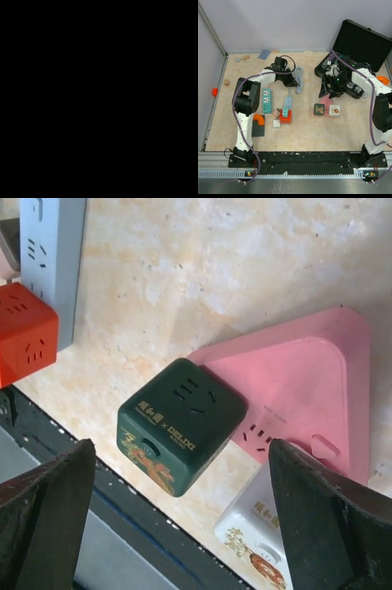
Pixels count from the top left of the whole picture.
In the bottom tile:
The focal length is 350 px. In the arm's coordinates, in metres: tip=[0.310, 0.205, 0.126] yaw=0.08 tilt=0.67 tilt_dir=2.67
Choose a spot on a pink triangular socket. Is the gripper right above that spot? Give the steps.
Pink triangular socket: at (303, 369)
Spot straight below the gripper: (254, 380)
Offset right in the image: about 0.026 m
Offset up in the image: about 0.017 m
Image right, in the arm's axes = (cos(yaw), sin(yaw)) = (cos(0.08), sin(0.08)) = (0.997, 0.080)
Image up, in the arm's axes = (-sin(yaw), cos(yaw)) = (-0.080, 0.997)
Move = offset right * image right + offset up * image up = 0.026 * (0.997, 0.080) + 0.017 * (-0.080, 0.997) = (0.025, 0.019) m
Goal = tip + move = (0.310, 0.205) + (0.025, 0.019) = (0.335, 0.224) m
Distance to move = sqrt(0.025^2 + 0.019^2) = 0.031 m
Lined up (within 0.02 m)? 0.031 >= 0.02, so no
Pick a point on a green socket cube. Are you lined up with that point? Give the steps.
Green socket cube: at (176, 410)
Spot straight below the gripper: (254, 380)
Offset right in the image: about -0.031 m
Offset up in the image: about -0.015 m
Image right, in the arm's axes = (cos(yaw), sin(yaw)) = (cos(0.08), sin(0.08)) = (0.997, 0.080)
Image up, in the arm's axes = (-sin(yaw), cos(yaw)) = (-0.080, 0.997)
Move = offset right * image right + offset up * image up = -0.031 * (0.997, 0.080) + (-0.015) * (-0.080, 0.997) = (-0.030, -0.017) m
Goal = tip + move = (0.310, 0.205) + (-0.030, -0.017) = (0.280, 0.188) m
Distance to move = sqrt((-0.030)^2 + (-0.017)^2) = 0.034 m
Lined up (within 0.02 m)? 0.034 >= 0.02, so no
